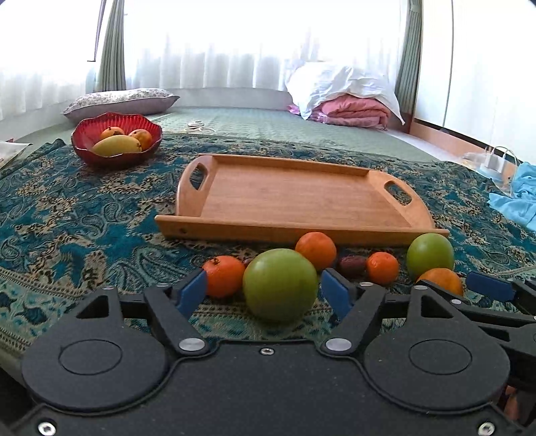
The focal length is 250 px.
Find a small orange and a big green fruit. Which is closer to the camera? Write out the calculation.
Small orange: at (223, 276), depth ≈ 18.7 cm
Big green fruit: at (280, 285), depth ≈ 16.6 cm
Comparison: 16.6 < 18.7
Closer to the camera: big green fruit
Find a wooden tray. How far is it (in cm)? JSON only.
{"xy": [395, 235], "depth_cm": 27.4}
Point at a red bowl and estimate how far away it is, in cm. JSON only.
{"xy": [84, 148], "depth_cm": 40.7}
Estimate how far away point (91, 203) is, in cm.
31.0
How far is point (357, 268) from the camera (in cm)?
22.9
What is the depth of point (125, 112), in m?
1.125
